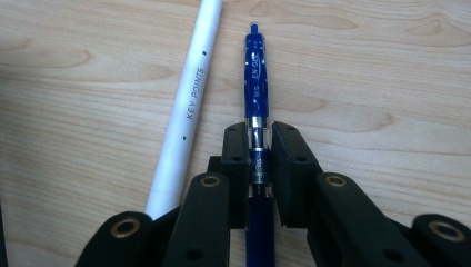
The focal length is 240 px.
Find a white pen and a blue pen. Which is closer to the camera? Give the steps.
White pen: at (170, 170), depth ~ 10.1 cm
Blue pen: at (260, 230), depth ~ 8.1 cm
Depths: 8.1 < 10.1
Closer to the camera: blue pen
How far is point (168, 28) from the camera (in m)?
0.146
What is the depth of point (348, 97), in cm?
12.5
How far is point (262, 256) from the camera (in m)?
0.078
